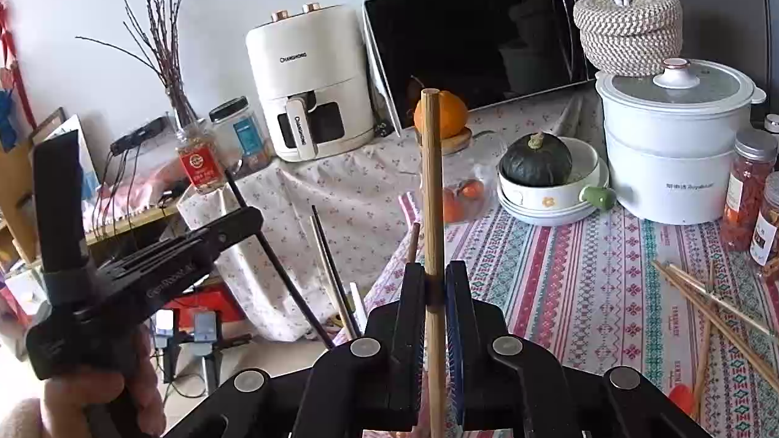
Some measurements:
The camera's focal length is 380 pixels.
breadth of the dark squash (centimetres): 10.3
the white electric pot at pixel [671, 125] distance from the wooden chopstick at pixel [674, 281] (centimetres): 17.8
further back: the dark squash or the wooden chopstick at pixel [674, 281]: dark squash
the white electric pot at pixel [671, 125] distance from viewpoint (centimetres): 37.1
